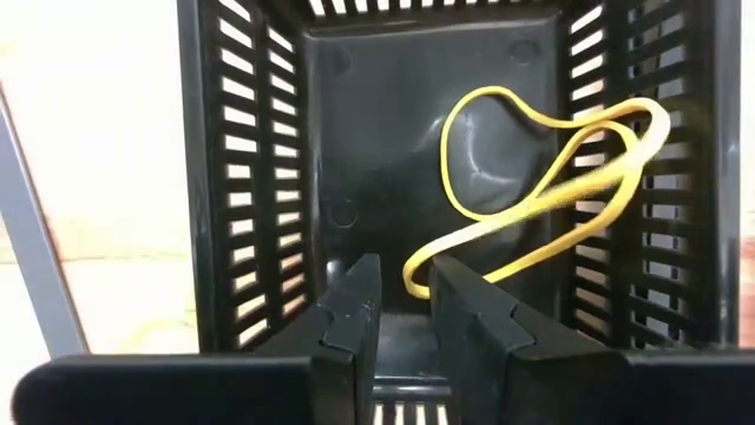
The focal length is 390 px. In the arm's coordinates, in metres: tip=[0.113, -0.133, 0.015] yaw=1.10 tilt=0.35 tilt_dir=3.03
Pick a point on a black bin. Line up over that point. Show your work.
Black bin: pixel (248, 177)
Going straight down, the gripper lands at: (414, 263)
Gap right in the image ≈ -0.044 m
Gap up in the image ≈ 0.027 m
Image right, in the arm's axes = (cos(yaw), sin(yaw)) = (cos(1.10), sin(1.10)) = (0.454, 0.891)
Image up, in the arm's axes = (-sin(yaw), cos(yaw)) = (-0.891, 0.454)
Move = gap right × image right + gap up × image up = -0.044 × (0.454, 0.891) + 0.027 × (-0.891, 0.454) = (-0.044, -0.027) m
Target = tip + move = (0.113, -0.133) + (-0.044, -0.027) = (0.069, -0.160) m
Length of the move = √((-0.044)² + (-0.027)²) = 0.052 m
Lined up already (within 0.02 m)? 0.052 ≥ 0.02, so no
